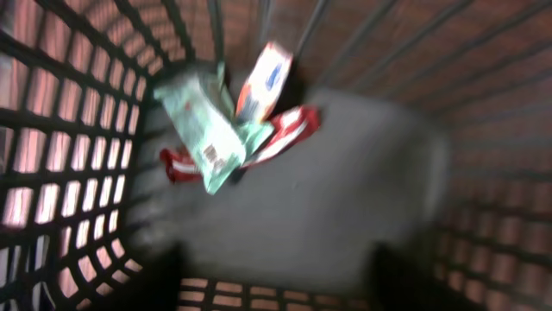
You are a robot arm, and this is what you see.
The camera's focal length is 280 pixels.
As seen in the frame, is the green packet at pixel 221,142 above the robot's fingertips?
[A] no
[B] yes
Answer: [B] yes
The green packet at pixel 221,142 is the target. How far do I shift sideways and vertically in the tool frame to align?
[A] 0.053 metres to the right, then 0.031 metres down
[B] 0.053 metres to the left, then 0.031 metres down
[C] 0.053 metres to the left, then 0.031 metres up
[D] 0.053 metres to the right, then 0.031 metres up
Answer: [B] 0.053 metres to the left, then 0.031 metres down
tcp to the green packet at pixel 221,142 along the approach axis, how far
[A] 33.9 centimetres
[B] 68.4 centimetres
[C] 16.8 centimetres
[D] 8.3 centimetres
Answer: [C] 16.8 centimetres
